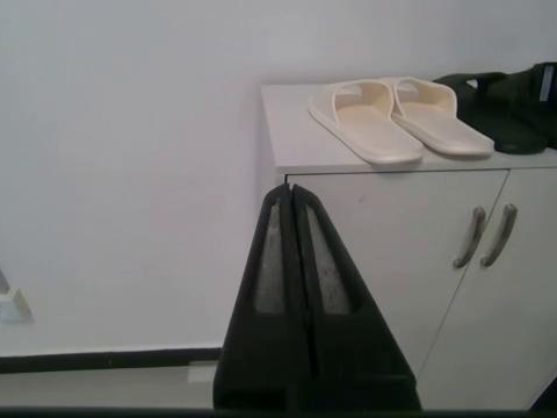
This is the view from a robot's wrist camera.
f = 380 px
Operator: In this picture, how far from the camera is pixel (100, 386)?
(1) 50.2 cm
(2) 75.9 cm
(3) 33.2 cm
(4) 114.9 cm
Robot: 2
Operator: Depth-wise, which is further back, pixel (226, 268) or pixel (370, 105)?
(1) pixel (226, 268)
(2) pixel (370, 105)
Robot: 1
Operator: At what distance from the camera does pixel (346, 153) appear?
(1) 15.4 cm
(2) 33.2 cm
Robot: 2
